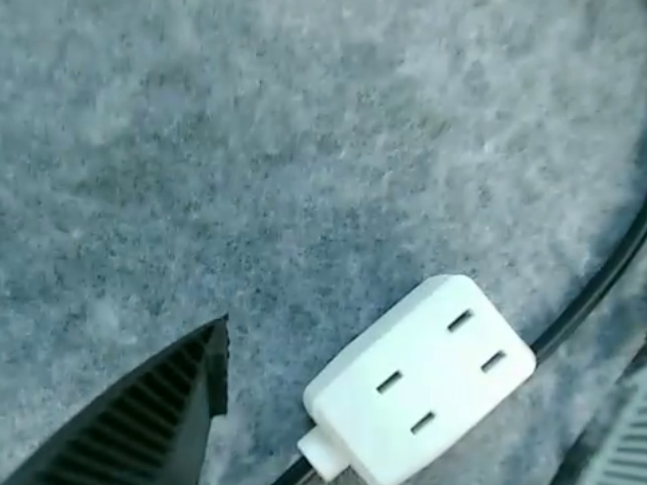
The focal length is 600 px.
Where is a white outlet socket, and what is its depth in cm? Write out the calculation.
Location: (419, 383)
Edge pixels: (315, 468), (497, 312)
Size in the image = sqrt((497 - 315)^2 + (468 - 312)^2) = 240 px
Real size: about 5.7 cm
Distance from the camera = focal length * real size / size in the image = 600 * 5.7 / 240 = 14.2 cm
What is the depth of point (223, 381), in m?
0.13
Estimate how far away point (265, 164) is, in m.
0.18
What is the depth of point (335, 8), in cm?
18.2
